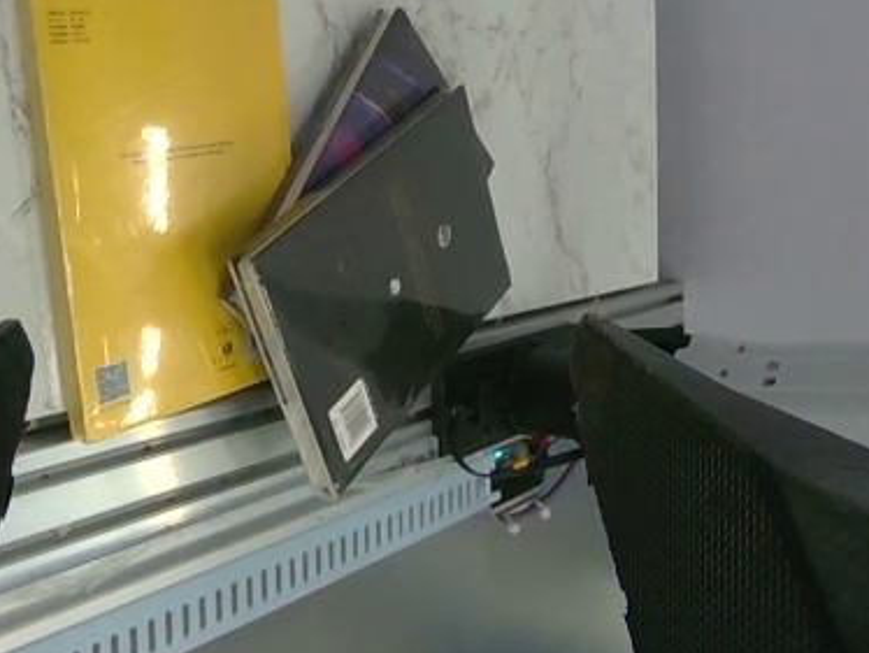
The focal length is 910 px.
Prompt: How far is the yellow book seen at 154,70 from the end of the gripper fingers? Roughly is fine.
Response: 32 cm

